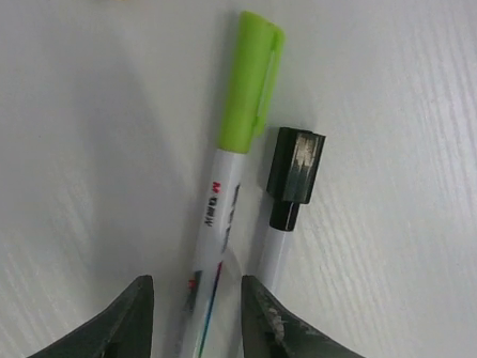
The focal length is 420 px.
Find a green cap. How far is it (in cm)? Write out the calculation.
Location: (261, 37)
Opposite edges: (241, 153), (263, 18)
Size in pixels = √((263 - 241)² + (153 - 18)²) = 137 px
True size ≈ 4.0 cm
Distance = focal length · true size / size in pixels = 420 · 4.0 / 137 = 12.3 cm
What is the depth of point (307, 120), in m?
0.14
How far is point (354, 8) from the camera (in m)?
0.13
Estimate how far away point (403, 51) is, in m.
0.14
